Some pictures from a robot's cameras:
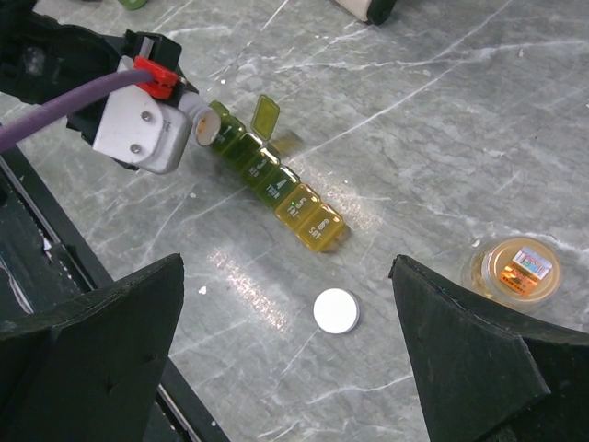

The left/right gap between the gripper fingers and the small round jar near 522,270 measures 13.4 centimetres right.
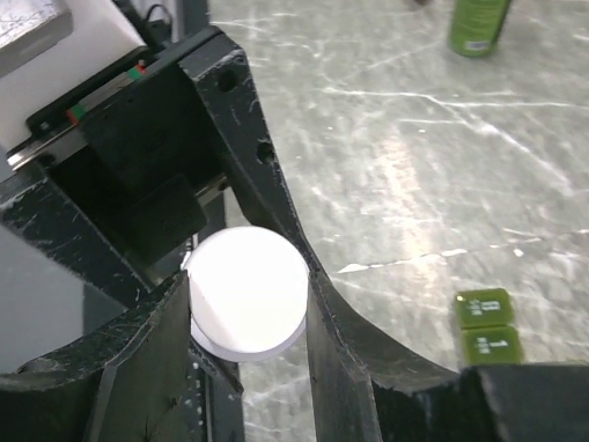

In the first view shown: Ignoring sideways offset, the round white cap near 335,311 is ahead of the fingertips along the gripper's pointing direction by 6.1 centimetres.
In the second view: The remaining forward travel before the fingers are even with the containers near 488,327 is 8.2 centimetres.
